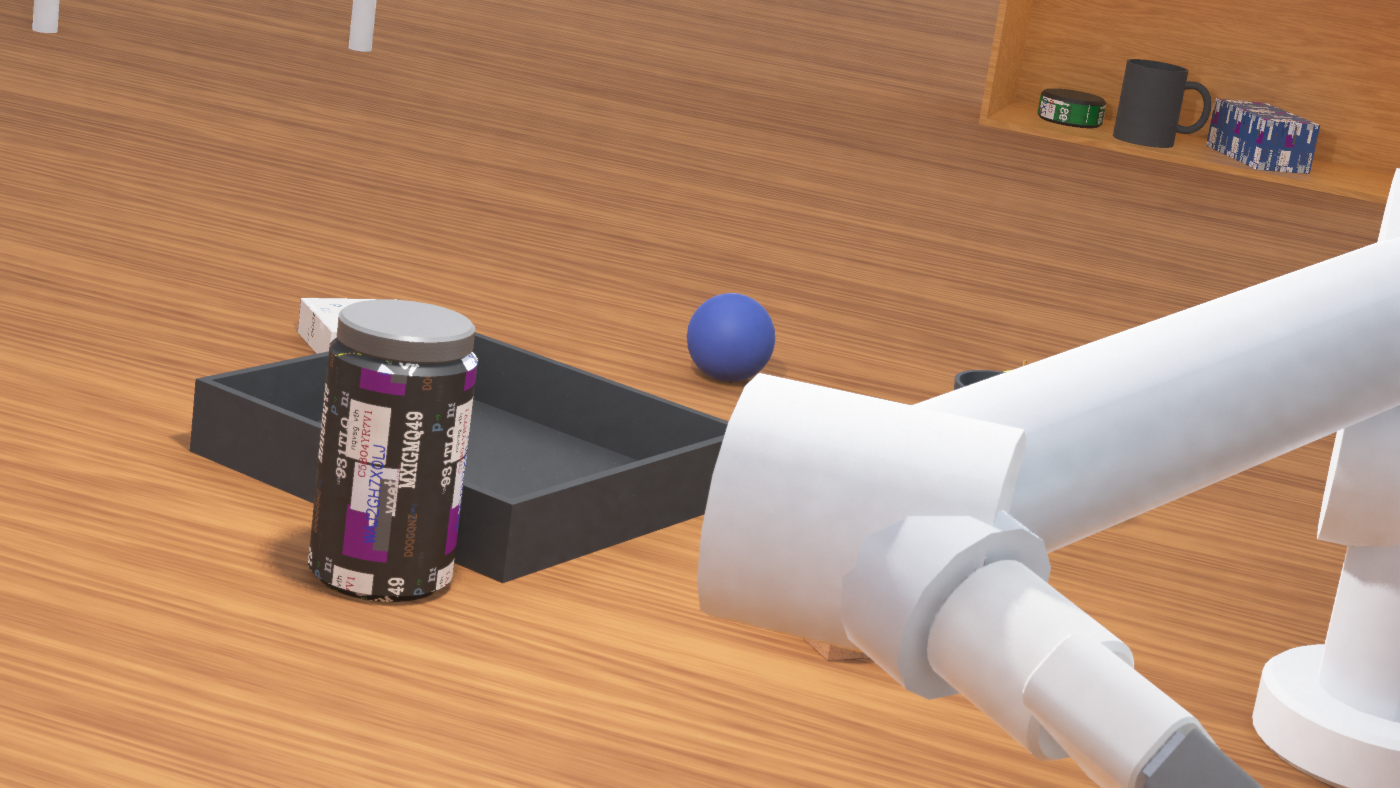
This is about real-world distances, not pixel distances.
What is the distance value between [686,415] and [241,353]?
1.151 feet

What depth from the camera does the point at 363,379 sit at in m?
1.292

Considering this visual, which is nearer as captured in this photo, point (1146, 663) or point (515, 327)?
point (1146, 663)

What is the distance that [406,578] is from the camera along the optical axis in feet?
4.350

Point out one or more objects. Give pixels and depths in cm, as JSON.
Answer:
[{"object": "ball", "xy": [731, 337], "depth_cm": 178.9}]

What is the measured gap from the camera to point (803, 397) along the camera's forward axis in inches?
39.33

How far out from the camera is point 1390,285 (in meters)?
1.190

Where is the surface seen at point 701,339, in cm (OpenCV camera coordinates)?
(0.1, -4.0, 179.7)

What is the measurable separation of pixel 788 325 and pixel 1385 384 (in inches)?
34.31

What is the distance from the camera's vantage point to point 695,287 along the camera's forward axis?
2086 millimetres

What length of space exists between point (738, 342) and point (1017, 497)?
0.785 m

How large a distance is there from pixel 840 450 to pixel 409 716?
330 millimetres

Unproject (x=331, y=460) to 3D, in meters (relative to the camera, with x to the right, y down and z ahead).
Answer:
(-0.200, 0.036, 1.316)

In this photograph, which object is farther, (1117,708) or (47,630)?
(47,630)

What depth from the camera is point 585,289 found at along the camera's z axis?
2029mm

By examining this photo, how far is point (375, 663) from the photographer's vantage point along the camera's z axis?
1.254 m

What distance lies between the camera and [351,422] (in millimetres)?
1302

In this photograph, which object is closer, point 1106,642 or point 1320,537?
point 1106,642
